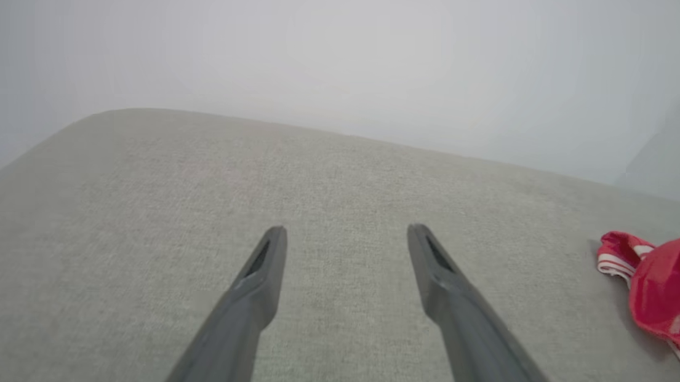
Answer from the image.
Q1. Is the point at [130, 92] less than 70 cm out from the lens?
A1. yep

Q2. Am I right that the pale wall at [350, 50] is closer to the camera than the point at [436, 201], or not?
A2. nope

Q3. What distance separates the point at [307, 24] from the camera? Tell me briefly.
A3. Maybe 48.6 cm.

